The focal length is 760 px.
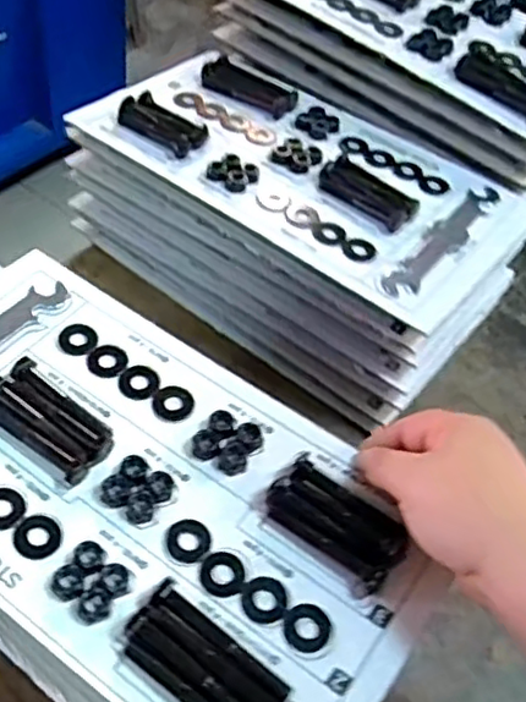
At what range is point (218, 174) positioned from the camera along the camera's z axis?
1.921 feet

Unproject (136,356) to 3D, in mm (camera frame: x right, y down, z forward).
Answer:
(-78, 4, 465)

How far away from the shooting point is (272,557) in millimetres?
393

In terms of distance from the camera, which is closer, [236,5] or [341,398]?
[341,398]

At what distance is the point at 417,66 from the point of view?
0.663 meters

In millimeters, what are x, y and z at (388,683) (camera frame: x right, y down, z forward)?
(61, 161, 361)

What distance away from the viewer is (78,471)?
15.55 inches

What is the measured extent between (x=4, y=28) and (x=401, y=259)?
1345 mm

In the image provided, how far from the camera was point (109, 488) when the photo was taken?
15.66 inches

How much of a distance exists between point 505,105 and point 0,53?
129.7cm

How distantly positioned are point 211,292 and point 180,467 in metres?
0.233

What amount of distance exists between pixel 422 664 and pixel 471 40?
1.725 feet

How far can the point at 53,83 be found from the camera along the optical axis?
1787mm

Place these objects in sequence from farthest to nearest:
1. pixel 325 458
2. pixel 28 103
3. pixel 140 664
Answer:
pixel 28 103 → pixel 325 458 → pixel 140 664

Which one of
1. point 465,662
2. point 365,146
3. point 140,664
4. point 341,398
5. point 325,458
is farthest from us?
point 365,146

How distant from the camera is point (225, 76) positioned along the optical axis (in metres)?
0.693

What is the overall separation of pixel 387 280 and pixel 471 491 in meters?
0.208

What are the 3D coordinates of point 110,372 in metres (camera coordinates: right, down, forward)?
(-0.093, 0.013, 0.457)

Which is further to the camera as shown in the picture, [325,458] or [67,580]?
[325,458]

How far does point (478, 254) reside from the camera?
58.2 cm

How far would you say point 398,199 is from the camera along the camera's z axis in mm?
592

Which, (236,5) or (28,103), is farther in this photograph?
(28,103)

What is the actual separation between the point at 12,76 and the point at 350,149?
1277 mm
